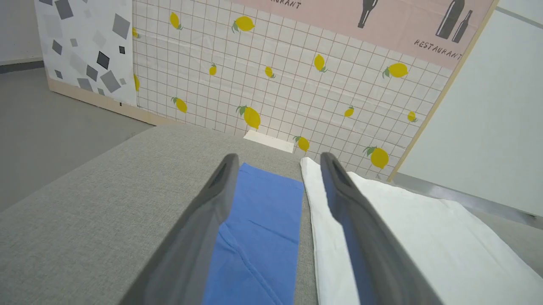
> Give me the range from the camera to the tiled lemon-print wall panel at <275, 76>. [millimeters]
832 millimeters
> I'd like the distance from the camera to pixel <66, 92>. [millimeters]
1050 millimeters
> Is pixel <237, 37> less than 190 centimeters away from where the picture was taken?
Yep
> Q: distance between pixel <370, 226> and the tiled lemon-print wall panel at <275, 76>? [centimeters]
82.1 centimeters
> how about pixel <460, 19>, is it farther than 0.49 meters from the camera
Yep
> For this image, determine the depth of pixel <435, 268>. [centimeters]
24.1 centimeters
